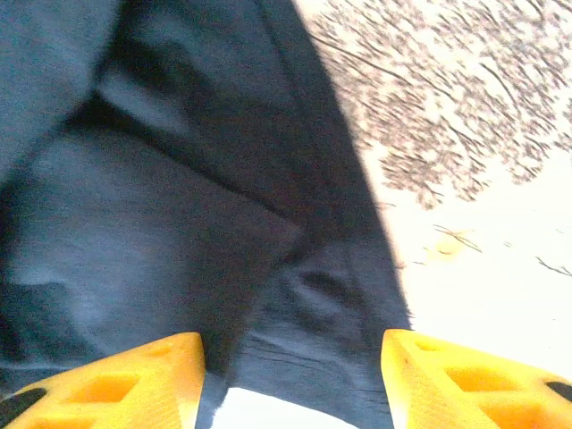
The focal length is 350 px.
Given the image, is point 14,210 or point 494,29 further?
point 14,210

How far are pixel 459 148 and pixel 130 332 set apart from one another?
0.122 metres

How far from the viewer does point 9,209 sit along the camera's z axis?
0.119 meters

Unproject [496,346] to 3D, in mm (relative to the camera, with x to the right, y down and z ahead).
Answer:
(67, 43, 111)

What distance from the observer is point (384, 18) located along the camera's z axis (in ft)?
0.340

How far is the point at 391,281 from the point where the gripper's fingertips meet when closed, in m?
0.042

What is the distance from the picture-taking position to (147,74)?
11.6 cm

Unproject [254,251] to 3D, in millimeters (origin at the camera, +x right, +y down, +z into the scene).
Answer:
(-11, 12, 112)

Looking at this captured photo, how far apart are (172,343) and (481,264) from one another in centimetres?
9.3

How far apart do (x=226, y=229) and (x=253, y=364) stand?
5.5 centimetres

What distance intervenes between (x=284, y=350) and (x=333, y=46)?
0.104 m

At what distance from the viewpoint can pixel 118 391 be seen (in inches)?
2.83

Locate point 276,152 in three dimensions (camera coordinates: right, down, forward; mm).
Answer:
(-4, -21, 116)

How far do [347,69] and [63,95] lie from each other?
3.57 inches

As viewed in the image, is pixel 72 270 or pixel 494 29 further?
pixel 72 270

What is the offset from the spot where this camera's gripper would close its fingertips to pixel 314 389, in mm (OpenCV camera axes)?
(8, 29, 35)

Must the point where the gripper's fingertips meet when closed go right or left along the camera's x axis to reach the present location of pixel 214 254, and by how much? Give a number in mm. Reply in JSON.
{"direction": "left", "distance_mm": 25}

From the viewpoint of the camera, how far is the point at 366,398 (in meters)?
0.123

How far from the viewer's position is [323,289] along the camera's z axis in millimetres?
118

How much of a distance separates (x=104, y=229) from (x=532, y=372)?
0.121 metres

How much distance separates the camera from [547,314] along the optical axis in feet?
0.347

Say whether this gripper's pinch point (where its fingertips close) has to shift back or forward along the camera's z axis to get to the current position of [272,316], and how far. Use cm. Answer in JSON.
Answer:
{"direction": "forward", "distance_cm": 2.7}

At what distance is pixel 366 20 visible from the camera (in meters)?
0.105

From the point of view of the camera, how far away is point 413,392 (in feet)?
0.236
